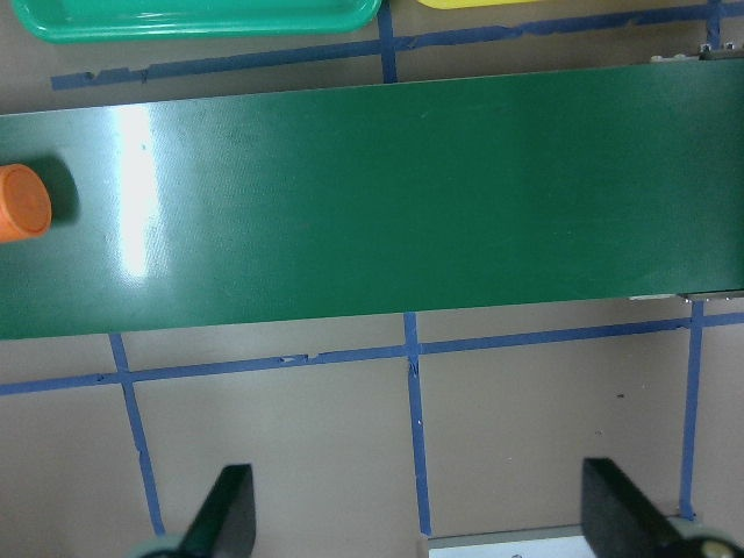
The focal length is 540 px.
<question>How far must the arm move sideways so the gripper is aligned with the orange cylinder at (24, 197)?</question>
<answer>9.0 in left to line up with the orange cylinder at (24, 197).</answer>
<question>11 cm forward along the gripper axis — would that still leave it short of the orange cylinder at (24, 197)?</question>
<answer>Yep</answer>
